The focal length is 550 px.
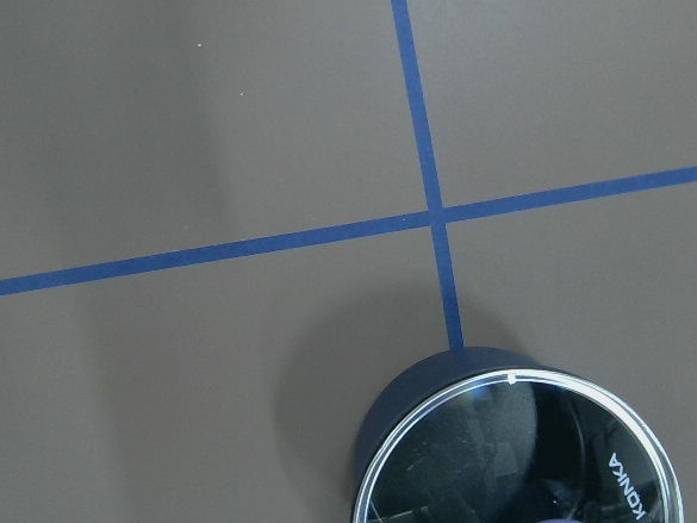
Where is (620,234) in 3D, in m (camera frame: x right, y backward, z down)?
(0.183, -0.371, -0.018)

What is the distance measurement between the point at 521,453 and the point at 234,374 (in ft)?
0.651

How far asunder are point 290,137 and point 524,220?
6.48 inches

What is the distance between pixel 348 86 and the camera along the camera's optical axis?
361 millimetres

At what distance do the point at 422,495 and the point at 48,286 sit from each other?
28.0 cm

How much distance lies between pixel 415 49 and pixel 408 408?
0.228m

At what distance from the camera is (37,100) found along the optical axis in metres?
0.355

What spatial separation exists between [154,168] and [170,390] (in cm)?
14.5

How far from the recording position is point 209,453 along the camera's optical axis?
0.367 m

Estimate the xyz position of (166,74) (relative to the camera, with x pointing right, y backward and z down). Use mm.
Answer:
(-117, -357, -120)

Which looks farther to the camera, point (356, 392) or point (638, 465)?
point (356, 392)

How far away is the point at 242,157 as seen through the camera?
360mm

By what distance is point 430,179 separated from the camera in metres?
0.365

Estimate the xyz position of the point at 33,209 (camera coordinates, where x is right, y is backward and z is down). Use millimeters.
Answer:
(-202, -357, -34)

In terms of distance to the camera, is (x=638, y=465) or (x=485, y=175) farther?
(x=485, y=175)

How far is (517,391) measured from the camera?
1.195ft

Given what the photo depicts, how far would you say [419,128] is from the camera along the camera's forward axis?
0.364m

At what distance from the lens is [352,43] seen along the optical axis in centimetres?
36.0

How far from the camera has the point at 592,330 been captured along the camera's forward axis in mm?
373

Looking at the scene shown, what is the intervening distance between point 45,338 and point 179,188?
13.1 cm
